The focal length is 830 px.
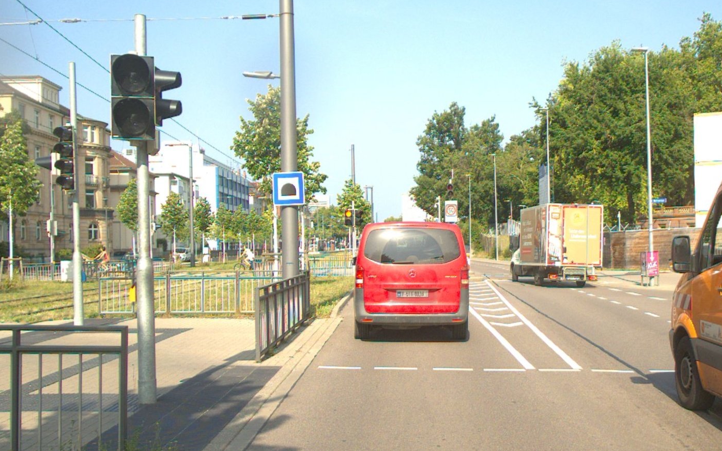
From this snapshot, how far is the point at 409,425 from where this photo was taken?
7.17 m

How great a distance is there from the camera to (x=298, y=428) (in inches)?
278

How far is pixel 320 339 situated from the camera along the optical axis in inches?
536

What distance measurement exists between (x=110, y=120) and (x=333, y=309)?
11.3 metres

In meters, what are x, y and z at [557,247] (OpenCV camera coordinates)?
(7.33, 0.77, 30.72)

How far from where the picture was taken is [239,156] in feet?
86.1

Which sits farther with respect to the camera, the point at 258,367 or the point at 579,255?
the point at 579,255

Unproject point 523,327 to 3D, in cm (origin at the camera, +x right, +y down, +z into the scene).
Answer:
(302, 181, 1531)

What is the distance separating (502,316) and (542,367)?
7.23 m

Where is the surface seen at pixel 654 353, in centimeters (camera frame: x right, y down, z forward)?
(423, 176, 1174)

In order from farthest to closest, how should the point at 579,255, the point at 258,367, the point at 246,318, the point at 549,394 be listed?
1. the point at 579,255
2. the point at 246,318
3. the point at 258,367
4. the point at 549,394

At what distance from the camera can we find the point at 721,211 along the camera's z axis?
7.30 m

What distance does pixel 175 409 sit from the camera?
7.72m

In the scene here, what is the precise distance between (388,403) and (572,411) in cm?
178

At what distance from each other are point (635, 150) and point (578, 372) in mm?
56902

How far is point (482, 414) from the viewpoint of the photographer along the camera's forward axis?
25.0ft

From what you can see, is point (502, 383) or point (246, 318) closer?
point (502, 383)

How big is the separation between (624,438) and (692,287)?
1.97 metres

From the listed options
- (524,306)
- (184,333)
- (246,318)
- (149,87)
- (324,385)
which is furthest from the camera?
(524,306)

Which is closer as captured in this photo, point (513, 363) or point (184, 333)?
point (513, 363)

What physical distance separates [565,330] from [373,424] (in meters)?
8.23

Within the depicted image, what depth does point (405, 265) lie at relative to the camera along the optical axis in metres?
12.7

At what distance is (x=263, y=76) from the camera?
1658 cm
